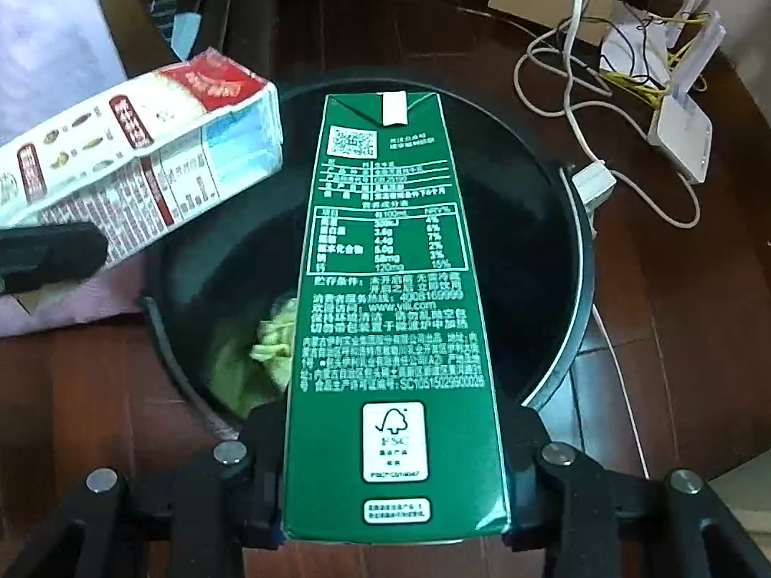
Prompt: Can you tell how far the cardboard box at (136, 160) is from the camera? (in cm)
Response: Roughly 11.4 centimetres.

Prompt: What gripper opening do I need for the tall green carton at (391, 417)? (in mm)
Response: Roughly 38 millimetres.

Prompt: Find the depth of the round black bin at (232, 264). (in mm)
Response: Roughly 300 millimetres.

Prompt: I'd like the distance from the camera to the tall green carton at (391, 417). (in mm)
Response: Roughly 75 millimetres.

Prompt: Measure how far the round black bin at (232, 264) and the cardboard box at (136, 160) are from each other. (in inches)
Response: Roughly 7.6 inches.

